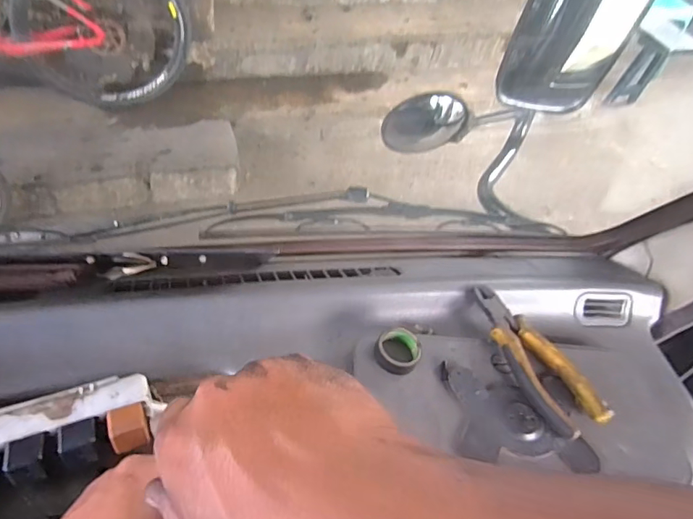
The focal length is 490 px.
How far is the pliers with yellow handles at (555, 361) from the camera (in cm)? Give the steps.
Endpoints: (482, 285), (594, 421)
Actual size ≈ 16.6 cm
Size in the image = √((594 - 482)² + (421 - 285)²) = 176 px
Distance from the camera = focal length × actual size / size in the image = 490 × 16.6 / 176 = 46.2 cm
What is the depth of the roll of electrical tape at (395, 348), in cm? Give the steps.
Endpoints: (398, 327), (398, 374)
Actual size ≈ 4.4 cm
Size in the image = 374 - 327 = 47 px
Distance from the camera = focal length × actual size / size in the image = 490 × 4.4 / 47 = 45.9 cm
